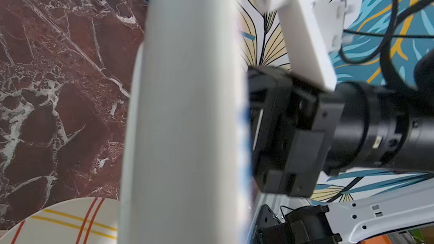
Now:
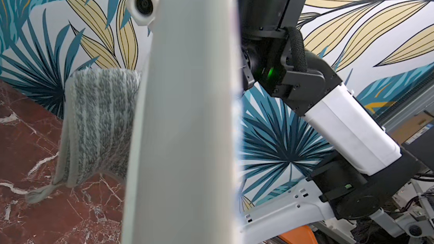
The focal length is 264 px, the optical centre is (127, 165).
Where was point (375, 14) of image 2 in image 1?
out of view
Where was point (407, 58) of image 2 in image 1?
out of view
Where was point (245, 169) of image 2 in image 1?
hidden
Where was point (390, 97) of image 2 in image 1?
out of view
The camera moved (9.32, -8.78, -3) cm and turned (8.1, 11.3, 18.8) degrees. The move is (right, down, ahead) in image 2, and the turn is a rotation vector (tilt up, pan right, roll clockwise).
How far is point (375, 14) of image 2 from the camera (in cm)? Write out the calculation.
Same point in image 1: out of view, so can't triangulate
Estimated depth: about 55.8 cm
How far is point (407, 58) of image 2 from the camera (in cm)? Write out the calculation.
Same point in image 1: out of view, so can't triangulate
Estimated depth: about 58.4 cm
